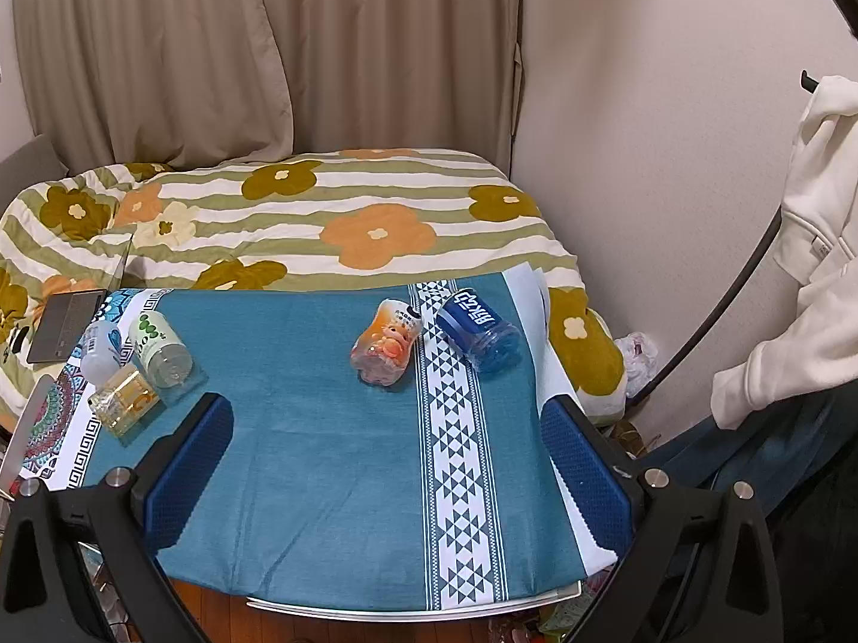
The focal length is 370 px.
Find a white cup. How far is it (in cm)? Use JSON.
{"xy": [99, 353], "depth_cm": 36.2}
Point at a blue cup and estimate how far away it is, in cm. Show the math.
Pixel: (478, 332)
Endpoints: (459, 353), (498, 314)
Size in the image = √((498 - 459)² + (353 - 314)²) = 55 px
Physical size ≈ 6.1 cm
Depth = focal length × physical size / size in the image = 370 × 6.1 / 55 = 41.0 cm
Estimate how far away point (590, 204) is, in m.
0.94
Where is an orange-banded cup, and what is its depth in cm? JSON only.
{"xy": [127, 397], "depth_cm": 32.7}
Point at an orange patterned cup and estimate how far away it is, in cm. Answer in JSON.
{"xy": [385, 343], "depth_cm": 37.7}
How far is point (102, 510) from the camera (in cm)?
5.0
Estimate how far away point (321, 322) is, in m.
0.48
